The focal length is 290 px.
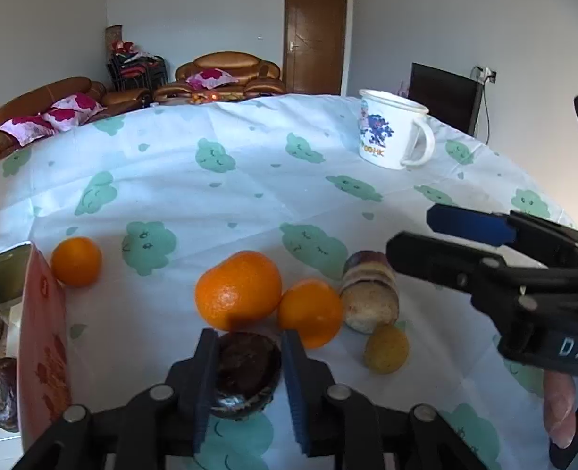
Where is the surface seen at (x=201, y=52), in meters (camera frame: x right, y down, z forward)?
(-1.130, -2.673, 3.407)

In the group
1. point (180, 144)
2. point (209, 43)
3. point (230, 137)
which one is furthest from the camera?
point (209, 43)

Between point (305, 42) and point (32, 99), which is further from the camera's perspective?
point (305, 42)

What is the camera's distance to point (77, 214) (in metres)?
0.233

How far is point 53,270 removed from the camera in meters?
0.147

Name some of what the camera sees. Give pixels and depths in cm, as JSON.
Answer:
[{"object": "tablecloth", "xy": [208, 206], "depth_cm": 25.5}, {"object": "dark brown round fruit", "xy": [246, 375], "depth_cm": 11.0}, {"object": "large orange", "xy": [238, 289], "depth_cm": 13.6}, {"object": "smaller orange", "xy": [309, 310], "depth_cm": 13.9}]

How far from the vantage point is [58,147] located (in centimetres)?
25.6

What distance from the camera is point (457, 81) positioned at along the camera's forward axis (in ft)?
3.983

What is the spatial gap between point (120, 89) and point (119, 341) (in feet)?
13.767

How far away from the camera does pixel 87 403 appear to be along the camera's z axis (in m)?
0.103

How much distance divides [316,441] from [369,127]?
376mm

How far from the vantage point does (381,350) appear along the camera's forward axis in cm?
13.5

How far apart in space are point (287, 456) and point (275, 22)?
446.0 centimetres

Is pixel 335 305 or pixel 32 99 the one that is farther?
pixel 32 99

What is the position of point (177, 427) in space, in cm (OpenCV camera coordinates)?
(-2.8, 5.1, 5.9)

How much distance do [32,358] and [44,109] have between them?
3.024 meters

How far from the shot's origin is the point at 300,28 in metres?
3.381

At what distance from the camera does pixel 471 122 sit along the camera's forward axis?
3.867ft
